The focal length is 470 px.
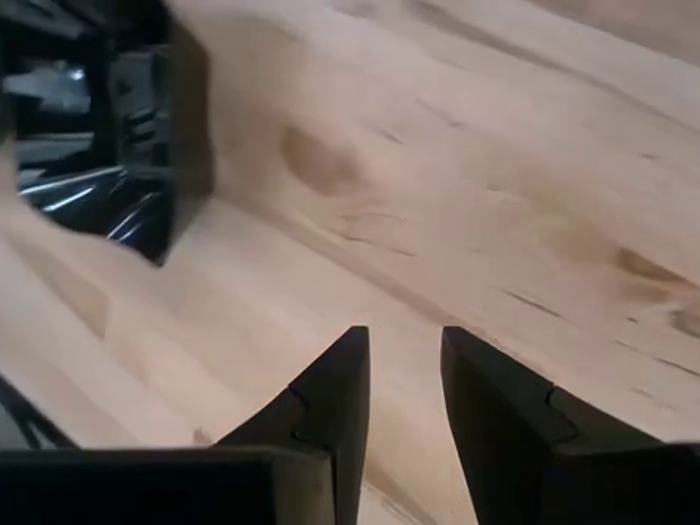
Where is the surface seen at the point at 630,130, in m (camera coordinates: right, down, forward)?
(0.069, -0.032, 0.114)

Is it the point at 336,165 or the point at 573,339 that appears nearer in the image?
the point at 573,339

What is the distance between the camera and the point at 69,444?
32.1 centimetres

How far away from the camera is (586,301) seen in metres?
0.130

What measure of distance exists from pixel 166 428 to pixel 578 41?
0.254 meters

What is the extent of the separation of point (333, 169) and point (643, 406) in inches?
4.64

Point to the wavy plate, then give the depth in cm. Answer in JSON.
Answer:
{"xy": [110, 131], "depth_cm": 19.6}

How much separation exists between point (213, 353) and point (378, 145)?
127mm

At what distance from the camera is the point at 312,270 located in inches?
6.95

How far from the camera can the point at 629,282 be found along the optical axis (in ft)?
0.404

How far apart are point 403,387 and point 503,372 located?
96mm

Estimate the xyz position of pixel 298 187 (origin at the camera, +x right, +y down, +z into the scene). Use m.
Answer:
(-0.018, -0.027, 0.169)

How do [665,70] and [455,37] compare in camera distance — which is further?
[455,37]

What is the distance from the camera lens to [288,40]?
15.5 centimetres

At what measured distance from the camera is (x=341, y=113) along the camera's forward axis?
6.00 inches

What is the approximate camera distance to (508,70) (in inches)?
4.88

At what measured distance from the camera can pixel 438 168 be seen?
0.464ft

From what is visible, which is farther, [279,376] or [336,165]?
[279,376]
